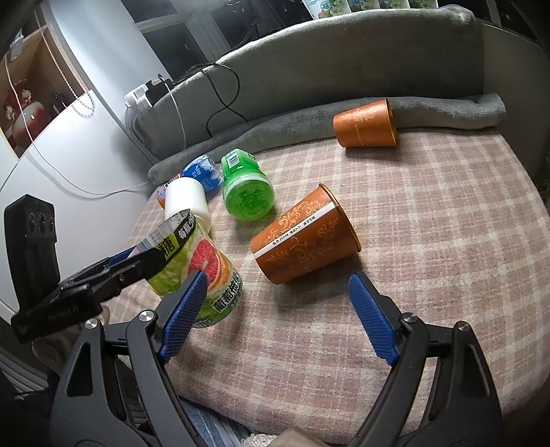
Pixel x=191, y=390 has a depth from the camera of 15.8 cm.
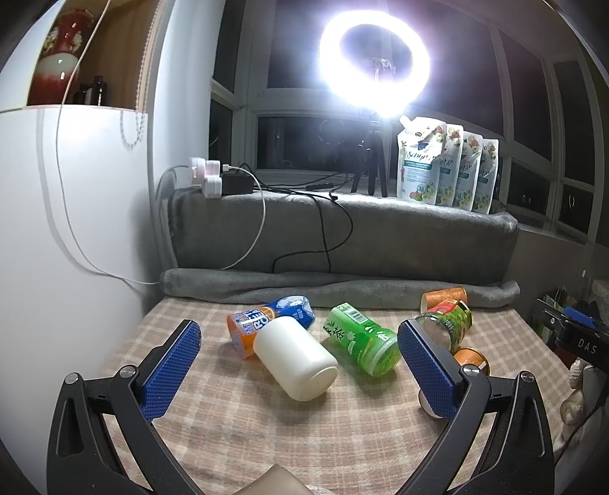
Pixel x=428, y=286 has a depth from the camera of 41.0 cm.
